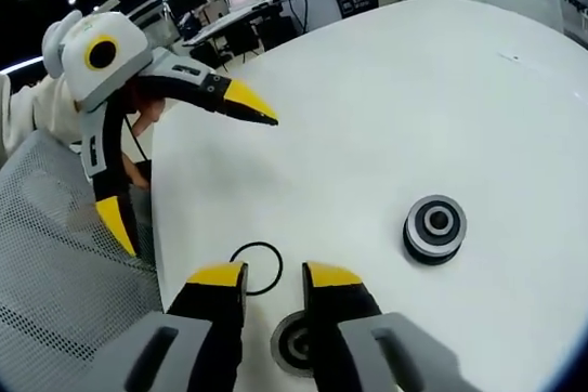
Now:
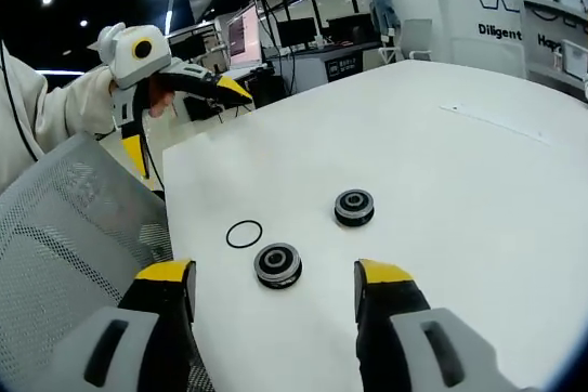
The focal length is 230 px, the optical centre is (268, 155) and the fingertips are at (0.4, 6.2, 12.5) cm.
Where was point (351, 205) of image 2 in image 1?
[435, 230]
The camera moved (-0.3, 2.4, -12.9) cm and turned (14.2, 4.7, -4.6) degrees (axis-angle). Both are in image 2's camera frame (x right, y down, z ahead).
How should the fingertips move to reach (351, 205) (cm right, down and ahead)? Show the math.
Same point in image 1: (435, 230)
Lens distortion: too large to triangulate
Estimated depth ≈ 22.1 cm
Right of the camera ≈ 8.5 cm
Down from the camera ≈ 5.1 cm
From the fingertips = (right, down, depth) - fingertips = (8.5, 5.1, 22.1) - (0.4, 6.2, 12.5) = (8.1, -1.1, 9.6) cm
Between the fingers? no
